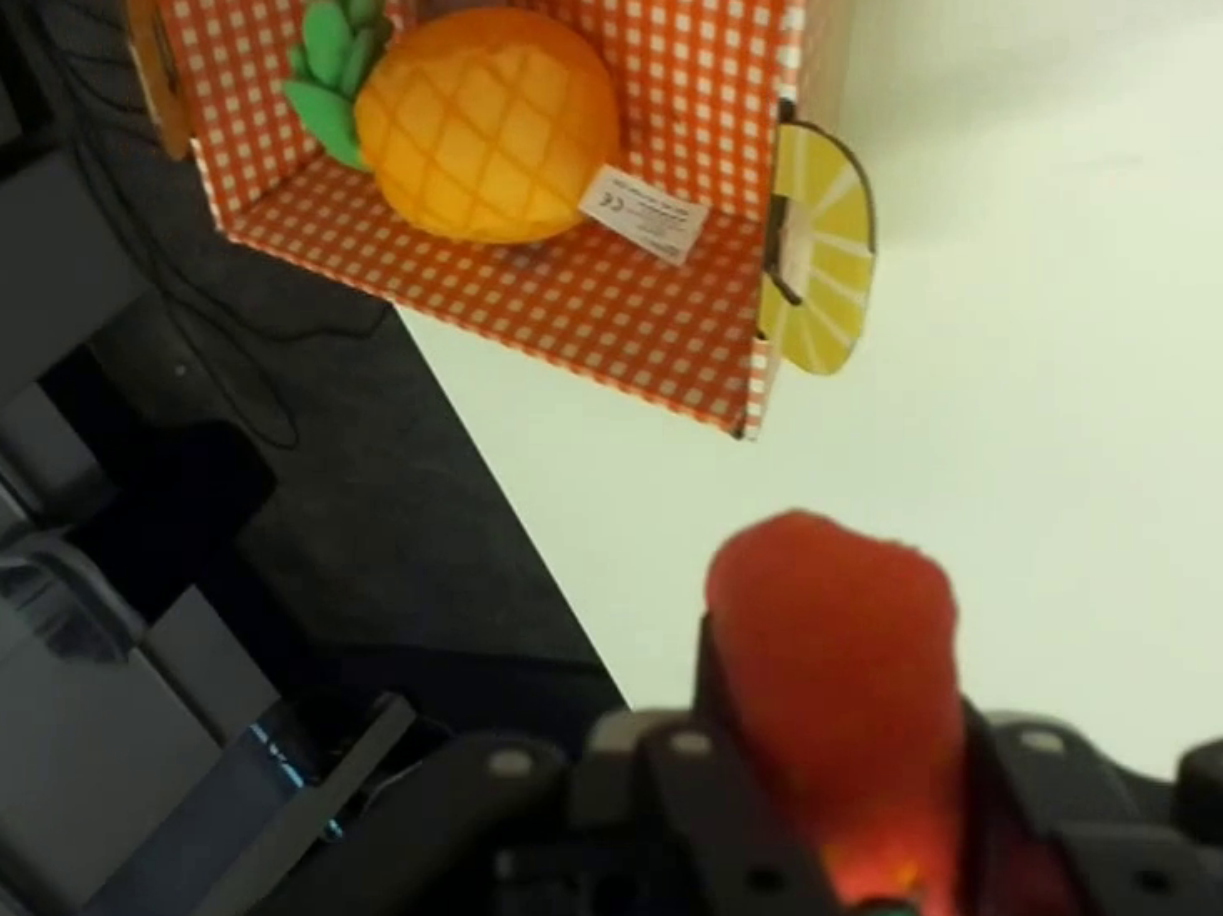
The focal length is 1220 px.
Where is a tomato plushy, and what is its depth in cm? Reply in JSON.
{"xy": [826, 613], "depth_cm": 14.3}
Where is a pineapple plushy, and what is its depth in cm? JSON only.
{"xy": [491, 129], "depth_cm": 44.2}
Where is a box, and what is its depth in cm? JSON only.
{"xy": [689, 37], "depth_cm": 44.6}
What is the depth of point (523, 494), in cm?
72.4
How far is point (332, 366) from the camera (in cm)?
229.0
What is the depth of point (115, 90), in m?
2.116
